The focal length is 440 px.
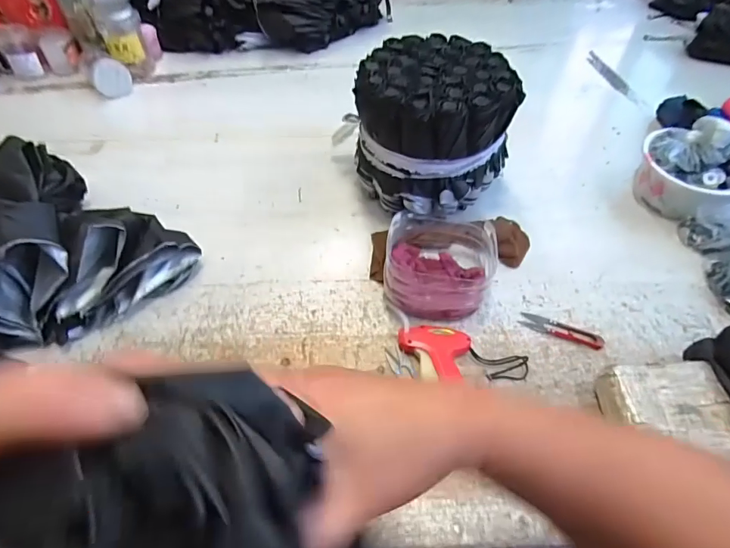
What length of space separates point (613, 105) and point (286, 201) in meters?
0.825

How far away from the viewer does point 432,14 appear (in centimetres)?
151.2

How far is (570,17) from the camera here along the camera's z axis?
56.55 inches

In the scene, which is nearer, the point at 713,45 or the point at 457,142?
the point at 457,142

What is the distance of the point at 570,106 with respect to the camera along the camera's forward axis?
41.24 inches

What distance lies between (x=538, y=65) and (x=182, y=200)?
0.962m

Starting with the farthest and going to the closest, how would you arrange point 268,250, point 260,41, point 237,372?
point 260,41 → point 268,250 → point 237,372

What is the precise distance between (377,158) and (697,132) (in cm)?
58.3

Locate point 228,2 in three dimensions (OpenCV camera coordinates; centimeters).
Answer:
(-36.4, -72.7, 119.0)

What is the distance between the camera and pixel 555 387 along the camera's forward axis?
0.578 m

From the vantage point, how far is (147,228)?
2.245 feet

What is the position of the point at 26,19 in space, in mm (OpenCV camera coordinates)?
(-869, -656, 1168)

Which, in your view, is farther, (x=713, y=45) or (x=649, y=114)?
(x=713, y=45)

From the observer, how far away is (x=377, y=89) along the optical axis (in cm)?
63.7

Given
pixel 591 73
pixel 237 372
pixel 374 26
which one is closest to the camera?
pixel 237 372

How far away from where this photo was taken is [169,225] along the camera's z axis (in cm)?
79.4

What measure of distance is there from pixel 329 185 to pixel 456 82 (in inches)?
12.57

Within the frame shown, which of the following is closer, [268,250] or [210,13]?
[268,250]

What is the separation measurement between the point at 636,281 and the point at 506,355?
27.0cm

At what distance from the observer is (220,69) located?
1.220 meters

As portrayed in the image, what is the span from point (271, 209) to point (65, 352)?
1.282 feet

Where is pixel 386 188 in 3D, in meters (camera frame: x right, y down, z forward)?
(0.038, -0.141, 0.719)

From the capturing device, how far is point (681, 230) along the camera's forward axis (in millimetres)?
748
